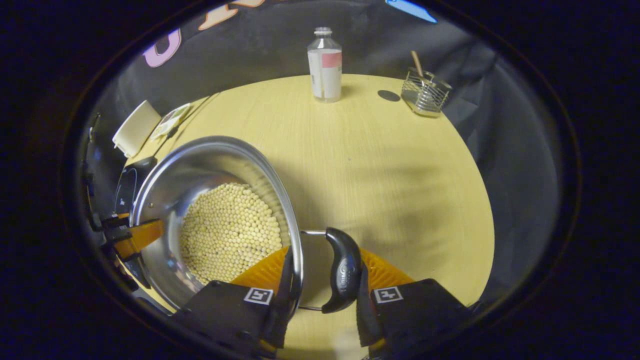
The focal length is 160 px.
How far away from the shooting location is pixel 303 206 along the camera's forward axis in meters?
0.191

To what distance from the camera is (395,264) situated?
0.152m

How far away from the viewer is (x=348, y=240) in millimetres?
111

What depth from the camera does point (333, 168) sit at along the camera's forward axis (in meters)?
0.215

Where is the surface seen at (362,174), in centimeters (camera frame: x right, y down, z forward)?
(5.6, -1.4, 21.0)

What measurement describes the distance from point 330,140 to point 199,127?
0.323 m

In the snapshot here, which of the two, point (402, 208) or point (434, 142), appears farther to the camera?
point (434, 142)

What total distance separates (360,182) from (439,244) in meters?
0.149

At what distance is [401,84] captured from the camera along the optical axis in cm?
34.8

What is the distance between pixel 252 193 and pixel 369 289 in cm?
17.4

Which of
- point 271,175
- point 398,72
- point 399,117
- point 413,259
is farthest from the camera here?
point 398,72

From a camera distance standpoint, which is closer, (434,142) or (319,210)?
(319,210)

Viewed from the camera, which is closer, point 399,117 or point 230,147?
point 230,147

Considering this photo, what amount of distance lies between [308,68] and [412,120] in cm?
32.6

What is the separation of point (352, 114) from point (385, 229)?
229 millimetres

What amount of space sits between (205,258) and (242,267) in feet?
0.222

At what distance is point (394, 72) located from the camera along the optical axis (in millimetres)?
343

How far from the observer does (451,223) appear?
0.556 feet

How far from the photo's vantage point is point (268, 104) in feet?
0.975

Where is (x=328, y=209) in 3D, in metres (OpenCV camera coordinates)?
(0.008, 0.034, 0.189)

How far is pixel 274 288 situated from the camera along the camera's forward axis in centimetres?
7.2

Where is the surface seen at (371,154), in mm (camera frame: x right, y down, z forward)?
(74, -50, 225)

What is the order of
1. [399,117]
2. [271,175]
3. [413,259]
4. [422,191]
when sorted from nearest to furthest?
[271,175], [413,259], [422,191], [399,117]
